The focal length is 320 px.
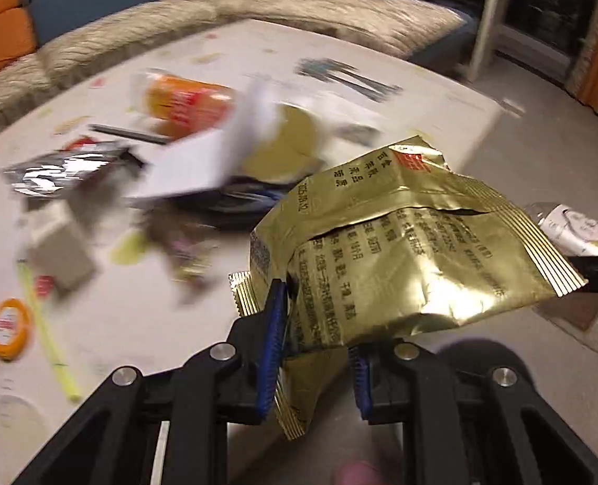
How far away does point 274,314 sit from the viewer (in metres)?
0.097

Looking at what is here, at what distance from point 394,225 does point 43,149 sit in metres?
0.524

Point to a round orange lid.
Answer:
(7, 329)

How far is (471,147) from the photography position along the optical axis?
0.372 metres

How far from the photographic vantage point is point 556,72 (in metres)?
1.994

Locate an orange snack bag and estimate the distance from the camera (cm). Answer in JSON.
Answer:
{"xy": [183, 107], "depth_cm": 32.6}

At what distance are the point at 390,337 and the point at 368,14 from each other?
1.079 m

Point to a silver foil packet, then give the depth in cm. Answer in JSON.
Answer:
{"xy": [62, 172], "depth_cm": 22.7}

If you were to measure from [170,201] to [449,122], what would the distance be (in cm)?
38.3

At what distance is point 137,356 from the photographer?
21.0 centimetres

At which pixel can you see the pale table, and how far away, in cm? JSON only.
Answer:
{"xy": [115, 308], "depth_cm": 23.2}

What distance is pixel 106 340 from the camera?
214mm

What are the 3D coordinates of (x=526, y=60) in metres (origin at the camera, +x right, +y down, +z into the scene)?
(2.084, -1.627, 2.058)

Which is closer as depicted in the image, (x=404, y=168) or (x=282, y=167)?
(x=404, y=168)

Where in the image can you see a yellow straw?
[46,335]

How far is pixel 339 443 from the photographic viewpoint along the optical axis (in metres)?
0.542

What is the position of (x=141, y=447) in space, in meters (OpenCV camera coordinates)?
(-0.038, 0.050, 0.059)

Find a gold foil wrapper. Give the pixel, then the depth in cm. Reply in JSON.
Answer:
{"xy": [398, 251], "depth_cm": 8.8}

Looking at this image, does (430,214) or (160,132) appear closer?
(430,214)

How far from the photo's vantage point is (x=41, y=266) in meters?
0.200

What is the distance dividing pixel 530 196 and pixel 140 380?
1279 mm

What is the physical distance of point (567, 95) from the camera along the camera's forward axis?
1.727 m

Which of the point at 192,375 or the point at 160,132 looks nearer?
the point at 192,375
